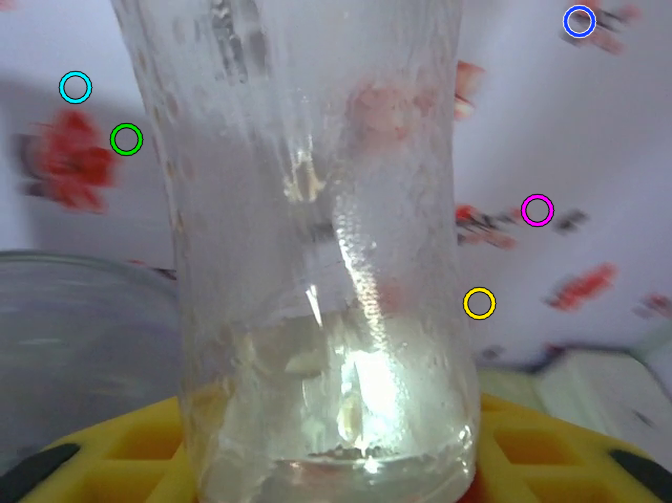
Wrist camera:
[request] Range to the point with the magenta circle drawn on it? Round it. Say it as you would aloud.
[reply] fifty-two centimetres
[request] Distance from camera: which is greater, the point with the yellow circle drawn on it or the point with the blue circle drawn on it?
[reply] the point with the yellow circle drawn on it
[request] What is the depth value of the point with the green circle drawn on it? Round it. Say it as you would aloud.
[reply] thirty-eight centimetres
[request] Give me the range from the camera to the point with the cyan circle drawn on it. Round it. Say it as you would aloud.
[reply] thirty-four centimetres
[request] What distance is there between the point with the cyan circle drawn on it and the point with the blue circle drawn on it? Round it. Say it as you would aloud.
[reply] forty-four centimetres
